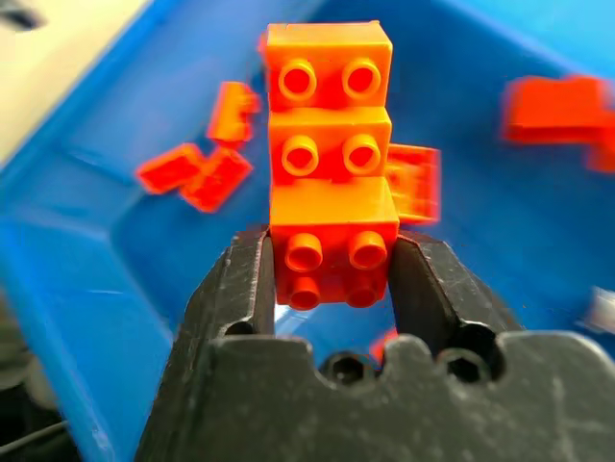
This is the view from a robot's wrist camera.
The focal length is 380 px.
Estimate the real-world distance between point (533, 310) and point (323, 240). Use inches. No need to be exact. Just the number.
4
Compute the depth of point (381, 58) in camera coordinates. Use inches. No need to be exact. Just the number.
4
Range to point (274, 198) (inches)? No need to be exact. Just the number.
4
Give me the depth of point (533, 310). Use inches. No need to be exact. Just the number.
6
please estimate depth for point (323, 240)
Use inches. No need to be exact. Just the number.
4
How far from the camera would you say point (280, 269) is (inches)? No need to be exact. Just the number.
4
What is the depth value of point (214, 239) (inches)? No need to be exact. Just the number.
8
